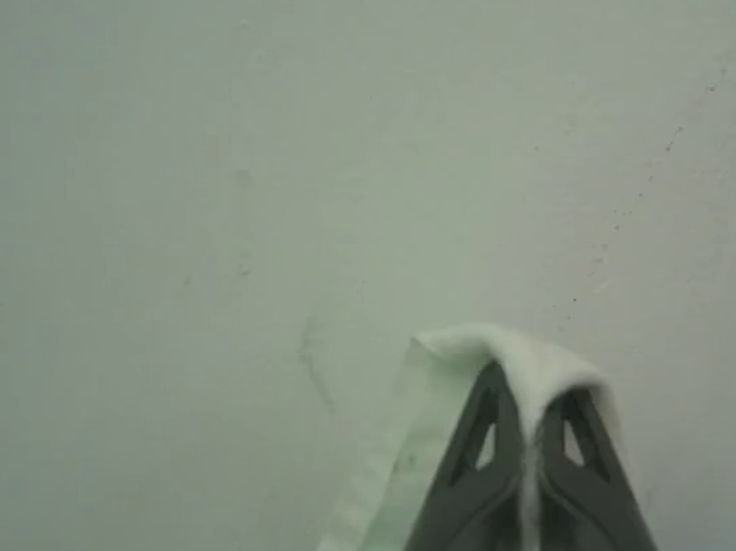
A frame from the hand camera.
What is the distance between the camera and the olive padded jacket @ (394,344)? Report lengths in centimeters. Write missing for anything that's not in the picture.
missing
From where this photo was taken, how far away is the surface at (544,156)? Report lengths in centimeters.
16.2
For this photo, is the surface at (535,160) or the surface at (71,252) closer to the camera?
surface at (535,160)
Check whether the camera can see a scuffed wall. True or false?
true
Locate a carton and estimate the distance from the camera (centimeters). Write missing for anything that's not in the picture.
missing
